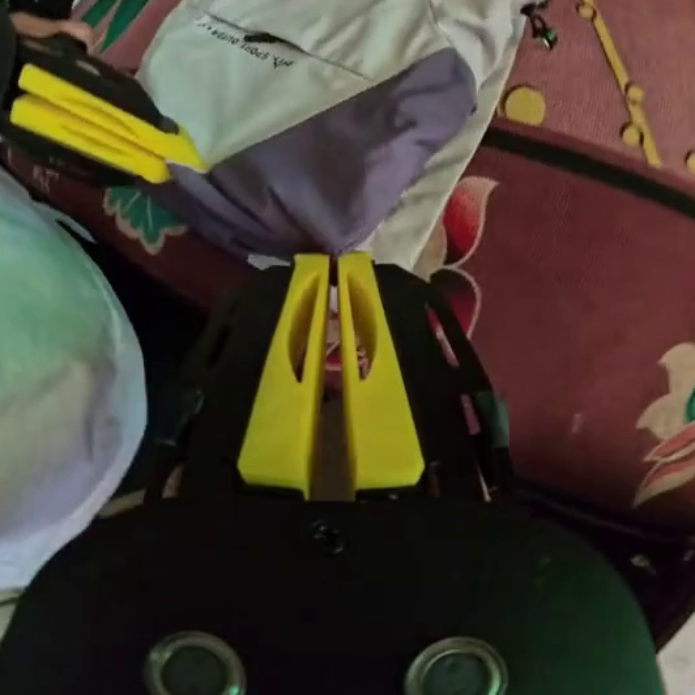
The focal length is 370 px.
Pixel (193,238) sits 13.5in from the camera.
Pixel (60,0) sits 17.2in from the camera.
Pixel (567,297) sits 9.7in from the camera.
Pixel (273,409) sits 2.9in from the camera.
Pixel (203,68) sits 9.9in from the camera.
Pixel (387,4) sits 7.9in from the camera.
